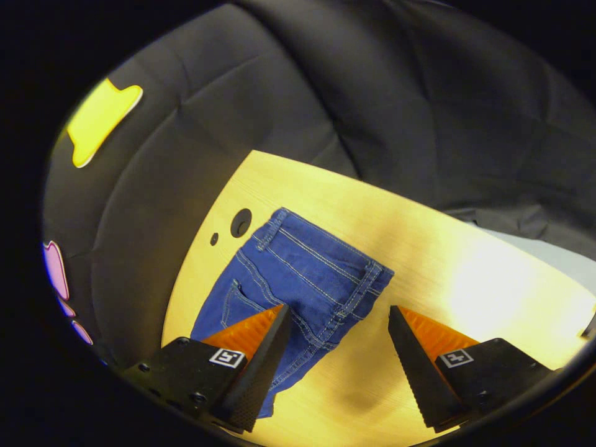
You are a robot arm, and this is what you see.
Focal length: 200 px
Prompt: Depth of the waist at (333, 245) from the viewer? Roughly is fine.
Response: 207 millimetres

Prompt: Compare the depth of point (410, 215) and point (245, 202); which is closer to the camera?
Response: point (410, 215)

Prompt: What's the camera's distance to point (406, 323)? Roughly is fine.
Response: 95 millimetres

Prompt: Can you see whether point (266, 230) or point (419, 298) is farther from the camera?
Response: point (266, 230)

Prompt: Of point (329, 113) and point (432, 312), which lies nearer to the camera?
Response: point (432, 312)

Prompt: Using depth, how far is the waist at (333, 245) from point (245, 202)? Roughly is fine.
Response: 197 millimetres

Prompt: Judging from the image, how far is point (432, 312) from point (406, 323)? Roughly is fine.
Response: 65 millimetres

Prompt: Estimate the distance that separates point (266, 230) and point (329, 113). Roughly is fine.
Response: 428 millimetres

